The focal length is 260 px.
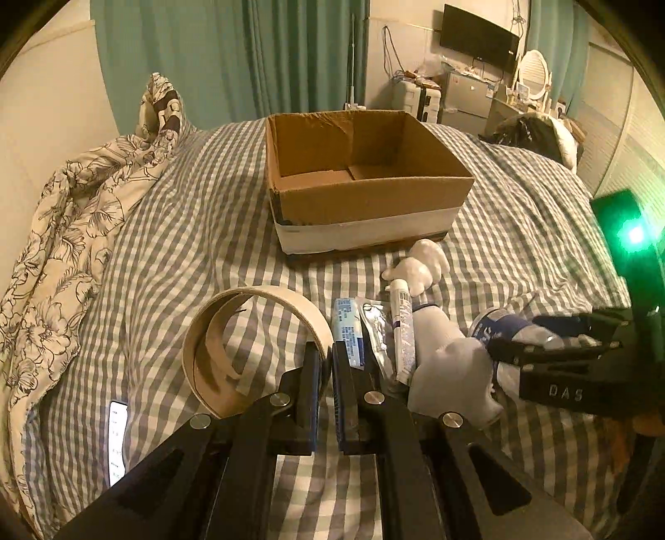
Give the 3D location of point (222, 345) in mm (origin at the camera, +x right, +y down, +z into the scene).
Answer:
(-70, 42, 158)

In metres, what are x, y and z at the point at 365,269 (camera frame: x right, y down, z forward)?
(0.044, -0.015, 0.274)

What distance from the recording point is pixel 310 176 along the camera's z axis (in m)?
0.358

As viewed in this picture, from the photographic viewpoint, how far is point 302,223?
23.1cm

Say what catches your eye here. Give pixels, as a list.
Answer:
- tape roll (258, 299)

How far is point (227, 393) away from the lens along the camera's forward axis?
14.5cm

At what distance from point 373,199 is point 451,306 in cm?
13.9

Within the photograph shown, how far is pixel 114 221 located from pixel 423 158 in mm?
447

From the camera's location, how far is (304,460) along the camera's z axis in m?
0.125

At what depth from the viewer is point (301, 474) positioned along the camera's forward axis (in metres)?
0.116

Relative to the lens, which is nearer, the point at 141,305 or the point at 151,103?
the point at 141,305

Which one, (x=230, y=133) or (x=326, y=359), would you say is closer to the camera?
(x=326, y=359)

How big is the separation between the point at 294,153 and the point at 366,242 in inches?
7.02

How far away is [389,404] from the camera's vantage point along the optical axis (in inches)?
2.91

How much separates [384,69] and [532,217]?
5.070 ft

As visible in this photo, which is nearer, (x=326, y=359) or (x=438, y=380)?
(x=326, y=359)

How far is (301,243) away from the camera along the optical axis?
0.830ft

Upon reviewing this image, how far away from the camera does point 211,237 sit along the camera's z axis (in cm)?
27.7
